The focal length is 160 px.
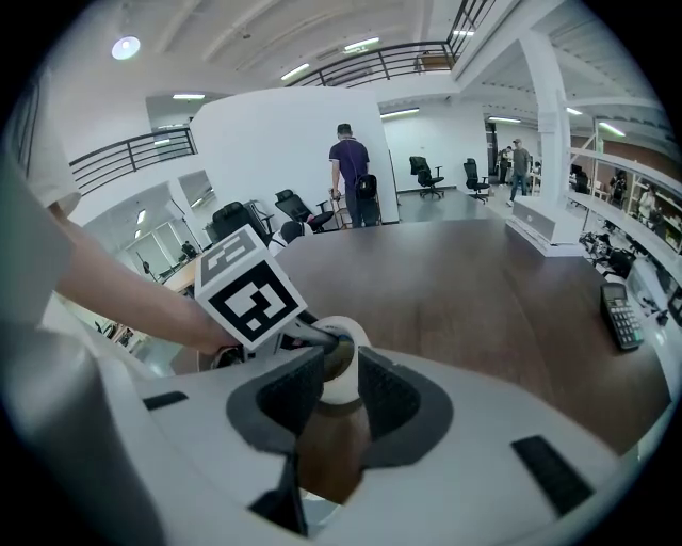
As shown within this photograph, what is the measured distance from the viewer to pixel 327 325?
219mm

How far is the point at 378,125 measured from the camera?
1.874 m

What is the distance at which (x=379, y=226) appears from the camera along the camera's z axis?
0.705 meters

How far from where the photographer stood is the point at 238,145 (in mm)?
2378

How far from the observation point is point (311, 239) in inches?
31.32

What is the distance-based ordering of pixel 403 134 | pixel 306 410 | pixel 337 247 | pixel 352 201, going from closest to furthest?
pixel 306 410 → pixel 337 247 → pixel 352 201 → pixel 403 134

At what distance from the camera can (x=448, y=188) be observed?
13.454ft

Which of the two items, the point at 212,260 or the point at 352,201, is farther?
the point at 352,201

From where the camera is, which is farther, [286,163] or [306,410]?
[286,163]

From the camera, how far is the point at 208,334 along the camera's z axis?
13.6 cm

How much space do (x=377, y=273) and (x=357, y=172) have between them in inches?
70.17

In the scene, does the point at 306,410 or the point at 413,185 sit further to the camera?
the point at 413,185

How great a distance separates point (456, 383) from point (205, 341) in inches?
8.55

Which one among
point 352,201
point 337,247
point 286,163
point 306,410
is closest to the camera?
point 306,410

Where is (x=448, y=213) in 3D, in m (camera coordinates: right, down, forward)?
(2.259, -1.172, 2.877)

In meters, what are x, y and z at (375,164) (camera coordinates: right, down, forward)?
(0.568, -1.650, 2.228)

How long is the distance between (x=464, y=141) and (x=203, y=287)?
6.037m

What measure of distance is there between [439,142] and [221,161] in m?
5.601

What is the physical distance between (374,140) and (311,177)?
119.0 cm

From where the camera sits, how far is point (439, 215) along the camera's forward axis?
2873 millimetres

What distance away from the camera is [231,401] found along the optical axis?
0.045 metres

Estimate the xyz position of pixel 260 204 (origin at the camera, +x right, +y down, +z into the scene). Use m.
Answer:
(-1.623, -1.361, 2.997)

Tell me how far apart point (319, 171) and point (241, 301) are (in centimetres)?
290.5
